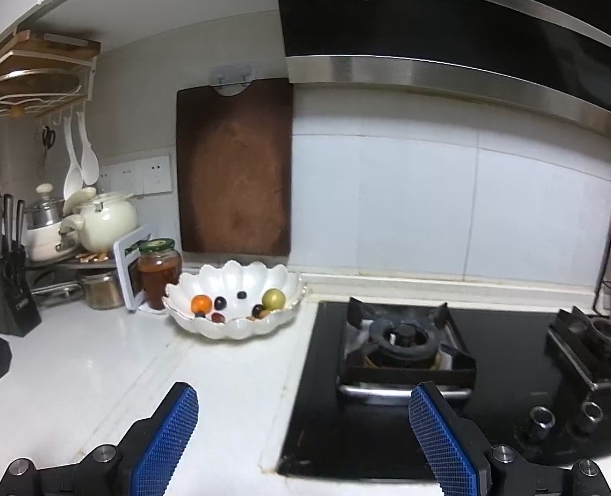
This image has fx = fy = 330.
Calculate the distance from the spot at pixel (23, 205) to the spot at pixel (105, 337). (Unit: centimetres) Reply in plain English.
Roughly 34.7 cm in a straight line.
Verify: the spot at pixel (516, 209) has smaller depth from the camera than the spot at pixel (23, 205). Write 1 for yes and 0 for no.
0
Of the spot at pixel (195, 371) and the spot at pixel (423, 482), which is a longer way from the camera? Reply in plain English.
the spot at pixel (195, 371)
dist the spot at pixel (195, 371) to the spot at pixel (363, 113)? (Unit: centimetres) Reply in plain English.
~58.5 cm
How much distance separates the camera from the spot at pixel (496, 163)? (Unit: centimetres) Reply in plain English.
Looks like 63.0 cm.
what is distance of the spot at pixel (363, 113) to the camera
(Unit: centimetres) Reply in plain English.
Approximately 64.8 cm.
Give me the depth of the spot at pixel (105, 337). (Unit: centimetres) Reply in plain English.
Somewhere near 56.4 cm.
